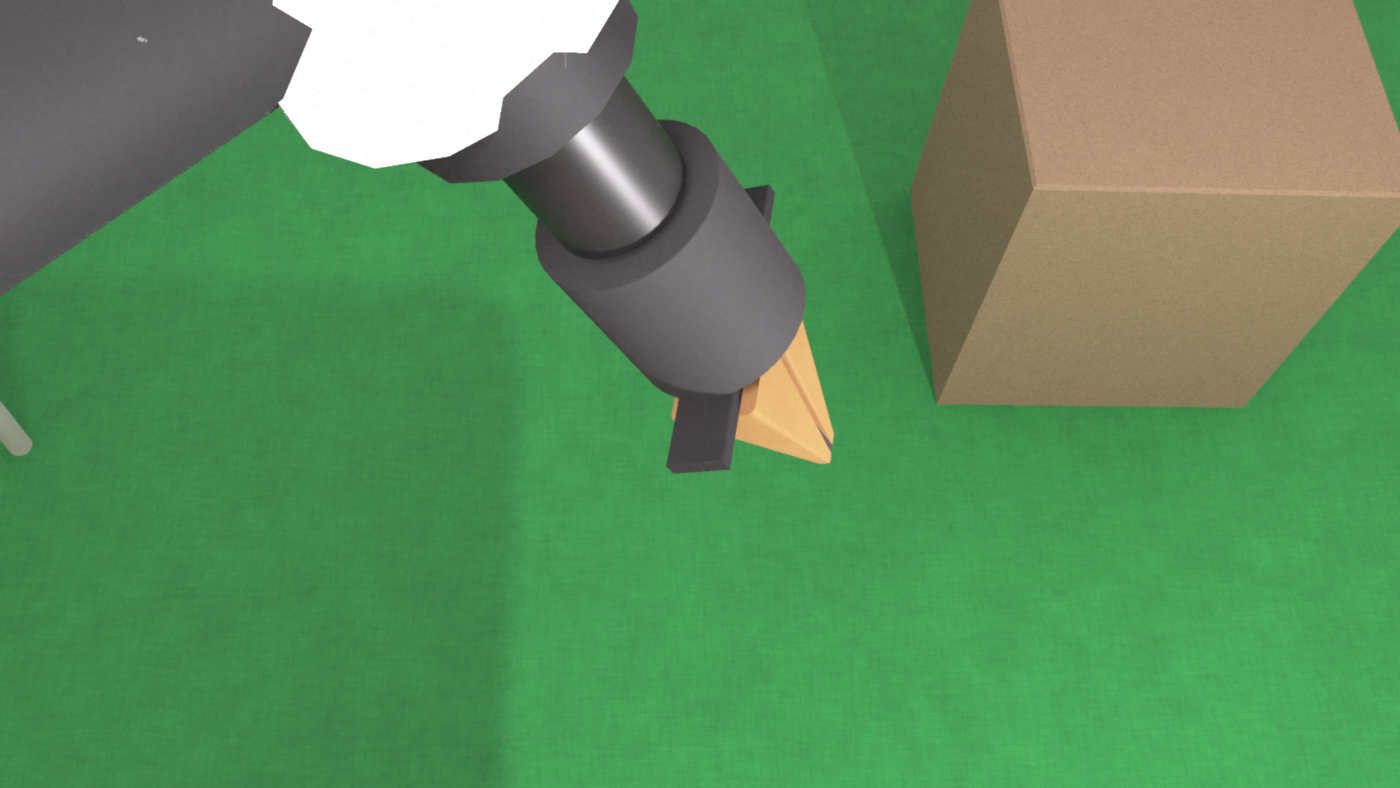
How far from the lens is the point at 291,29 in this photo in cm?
25.2

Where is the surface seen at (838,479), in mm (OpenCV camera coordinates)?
(182, 112, 1786)

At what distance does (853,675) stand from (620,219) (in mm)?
1365

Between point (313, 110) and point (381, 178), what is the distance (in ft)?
5.793

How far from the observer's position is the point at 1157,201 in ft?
4.800

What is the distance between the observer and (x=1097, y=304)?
163.9 cm

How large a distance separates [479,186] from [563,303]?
238 mm

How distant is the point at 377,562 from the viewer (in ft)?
5.534

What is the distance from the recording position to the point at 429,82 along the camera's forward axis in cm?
29.0

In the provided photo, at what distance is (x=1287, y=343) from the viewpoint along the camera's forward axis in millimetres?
1730

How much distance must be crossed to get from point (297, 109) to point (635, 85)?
1874 millimetres

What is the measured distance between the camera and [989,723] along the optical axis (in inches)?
64.47

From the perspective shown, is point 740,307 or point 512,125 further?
point 740,307

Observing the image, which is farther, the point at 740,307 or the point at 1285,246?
the point at 1285,246

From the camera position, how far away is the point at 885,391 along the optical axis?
1857 mm

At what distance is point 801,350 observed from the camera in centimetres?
46.9

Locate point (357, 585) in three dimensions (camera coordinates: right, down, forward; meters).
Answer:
(-0.421, 0.235, 1.670)

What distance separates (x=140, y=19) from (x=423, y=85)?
0.073 m

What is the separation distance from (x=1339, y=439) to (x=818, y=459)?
1.606 meters

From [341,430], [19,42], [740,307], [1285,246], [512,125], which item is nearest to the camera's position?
[19,42]

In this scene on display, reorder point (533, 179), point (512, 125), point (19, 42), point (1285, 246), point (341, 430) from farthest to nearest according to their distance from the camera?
point (341, 430), point (1285, 246), point (533, 179), point (512, 125), point (19, 42)

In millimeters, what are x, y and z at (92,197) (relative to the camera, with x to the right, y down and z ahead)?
(-103, -33, 230)

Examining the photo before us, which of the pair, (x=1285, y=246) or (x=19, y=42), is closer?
(x=19, y=42)
